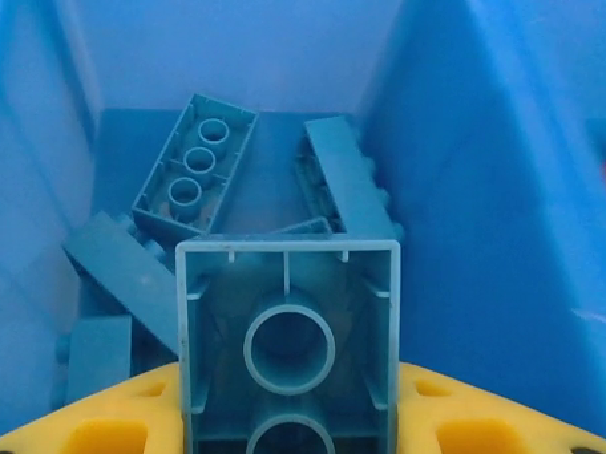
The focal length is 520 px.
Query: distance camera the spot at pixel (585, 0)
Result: approximately 21.2 centimeters
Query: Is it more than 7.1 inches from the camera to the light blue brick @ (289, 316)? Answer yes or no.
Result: no
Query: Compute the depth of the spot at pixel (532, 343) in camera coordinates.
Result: approximately 13.0 centimeters
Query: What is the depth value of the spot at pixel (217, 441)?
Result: approximately 6.6 centimeters
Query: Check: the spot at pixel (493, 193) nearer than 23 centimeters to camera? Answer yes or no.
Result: yes
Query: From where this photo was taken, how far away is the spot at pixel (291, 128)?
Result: approximately 24.8 centimeters
